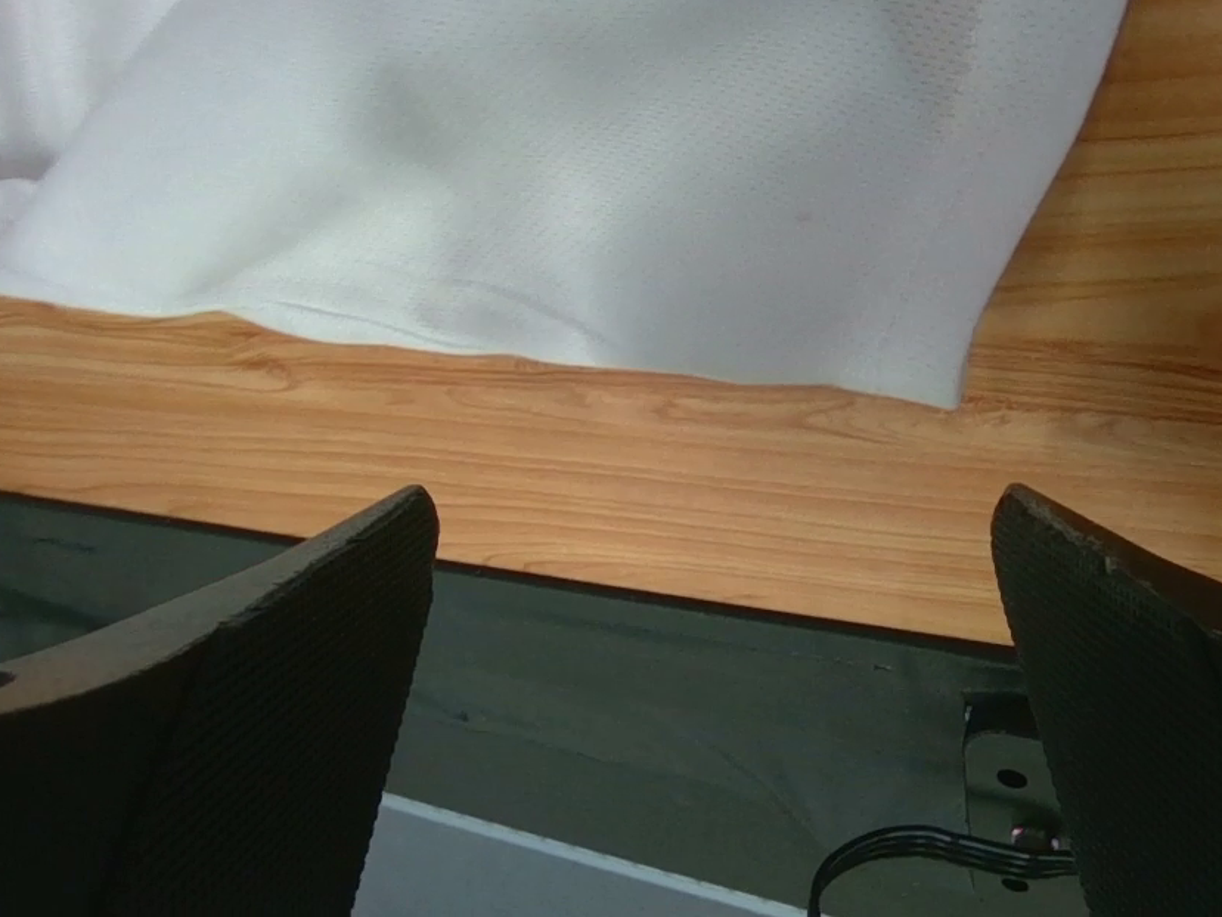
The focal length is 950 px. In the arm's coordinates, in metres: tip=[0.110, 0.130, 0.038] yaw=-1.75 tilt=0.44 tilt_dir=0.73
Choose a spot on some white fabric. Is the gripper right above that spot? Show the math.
White fabric: at (614, 110)
Going straight down, the gripper lands at: (780, 385)
Gap right in the image ≈ -0.029 m
Gap up in the image ≈ 0.048 m
Image right, in the arm's axes = (cos(yaw), sin(yaw)) = (cos(-1.75), sin(-1.75)) = (-0.178, -0.984)
Image up, in the arm's axes = (-sin(yaw), cos(yaw)) = (0.984, -0.178)
Move = gap right · image right + gap up · image up = -0.029 · (-0.178, -0.984) + 0.048 · (0.984, -0.178) = (0.052, 0.020) m
New position = tip + move = (0.110, 0.130) + (0.052, 0.020) = (0.162, 0.150) m
Length of the move = √(0.052² + 0.020²) = 0.056 m
Lined up (within 0.02 m)? 0.056 ≥ 0.02, so no
